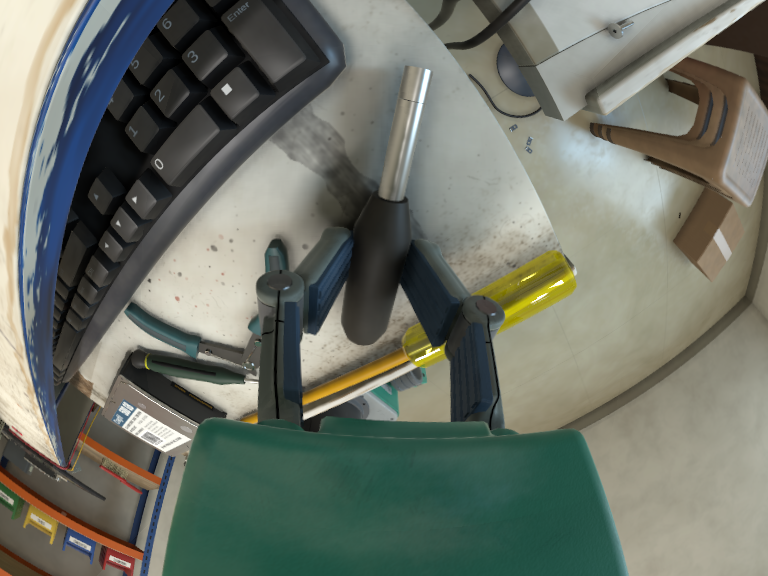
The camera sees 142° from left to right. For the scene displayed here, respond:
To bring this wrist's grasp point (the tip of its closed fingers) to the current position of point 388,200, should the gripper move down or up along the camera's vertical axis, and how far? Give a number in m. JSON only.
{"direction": "up", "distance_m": 0.025}

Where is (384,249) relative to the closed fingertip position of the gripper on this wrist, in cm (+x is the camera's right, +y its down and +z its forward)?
(0.2, -0.7, -1.0)

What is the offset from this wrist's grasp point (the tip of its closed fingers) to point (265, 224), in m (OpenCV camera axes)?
(-0.052, -0.021, 0.007)

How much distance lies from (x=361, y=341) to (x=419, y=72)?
0.12m

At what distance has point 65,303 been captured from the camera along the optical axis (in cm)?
12.7

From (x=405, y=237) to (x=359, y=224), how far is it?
1.9cm

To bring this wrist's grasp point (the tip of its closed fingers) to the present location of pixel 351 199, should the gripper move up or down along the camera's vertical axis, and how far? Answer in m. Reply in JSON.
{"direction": "up", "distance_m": 0.030}

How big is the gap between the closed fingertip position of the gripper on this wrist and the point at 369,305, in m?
0.02

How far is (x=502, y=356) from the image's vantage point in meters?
1.23

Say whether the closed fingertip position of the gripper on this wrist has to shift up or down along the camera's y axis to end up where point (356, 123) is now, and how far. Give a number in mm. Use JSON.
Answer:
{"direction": "up", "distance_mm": 56}

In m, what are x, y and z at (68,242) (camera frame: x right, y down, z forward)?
(-0.166, -0.024, 0.101)

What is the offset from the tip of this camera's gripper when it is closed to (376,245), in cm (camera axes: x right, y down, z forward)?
(-0.1, -0.8, -1.1)

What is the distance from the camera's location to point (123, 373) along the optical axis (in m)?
0.17

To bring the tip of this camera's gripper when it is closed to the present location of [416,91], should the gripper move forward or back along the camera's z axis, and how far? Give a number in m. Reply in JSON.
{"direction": "back", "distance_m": 0.039}

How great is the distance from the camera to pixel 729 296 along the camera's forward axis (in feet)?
3.69

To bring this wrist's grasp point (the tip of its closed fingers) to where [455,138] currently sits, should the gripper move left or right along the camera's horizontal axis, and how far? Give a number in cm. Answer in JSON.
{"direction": "right", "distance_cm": 3.1}

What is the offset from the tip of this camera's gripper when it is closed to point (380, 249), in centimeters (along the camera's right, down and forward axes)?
(0.1, -0.7, -1.0)

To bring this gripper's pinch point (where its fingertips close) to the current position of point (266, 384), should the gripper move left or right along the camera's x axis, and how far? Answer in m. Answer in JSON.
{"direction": "left", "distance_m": 0.026}

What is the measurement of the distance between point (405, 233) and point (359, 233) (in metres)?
0.02

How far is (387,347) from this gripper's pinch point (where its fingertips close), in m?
0.07
